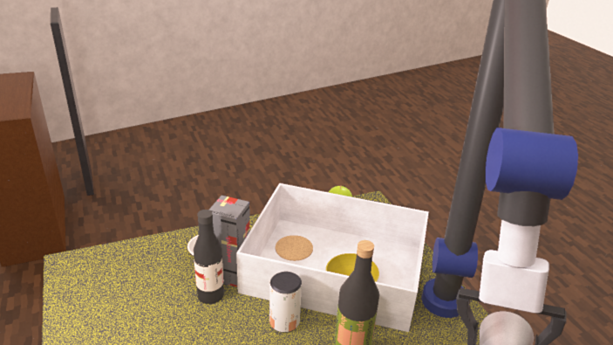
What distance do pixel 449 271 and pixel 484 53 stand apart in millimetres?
466

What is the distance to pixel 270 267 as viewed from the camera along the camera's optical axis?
3.790ft

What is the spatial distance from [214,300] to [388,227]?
485 millimetres

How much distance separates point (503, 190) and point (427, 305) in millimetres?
642

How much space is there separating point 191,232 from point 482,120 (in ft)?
2.658

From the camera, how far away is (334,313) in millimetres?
1173

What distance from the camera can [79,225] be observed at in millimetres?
2600

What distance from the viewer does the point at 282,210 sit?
144.7 centimetres

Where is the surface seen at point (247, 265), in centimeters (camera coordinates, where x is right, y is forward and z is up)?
(-13.1, 117.1, -20.6)

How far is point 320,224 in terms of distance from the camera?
1.434 metres

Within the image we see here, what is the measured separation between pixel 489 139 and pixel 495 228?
6.146ft

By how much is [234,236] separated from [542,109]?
725mm

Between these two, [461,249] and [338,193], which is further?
[338,193]

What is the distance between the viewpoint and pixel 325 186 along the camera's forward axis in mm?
2991

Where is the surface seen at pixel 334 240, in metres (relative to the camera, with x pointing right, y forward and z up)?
(0.075, 1.396, -0.183)

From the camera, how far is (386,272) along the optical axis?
4.261ft

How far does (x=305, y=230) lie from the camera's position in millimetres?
1430

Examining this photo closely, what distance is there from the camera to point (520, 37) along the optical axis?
0.711 m

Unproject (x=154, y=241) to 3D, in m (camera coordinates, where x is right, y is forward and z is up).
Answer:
(-0.390, 1.370, -0.178)
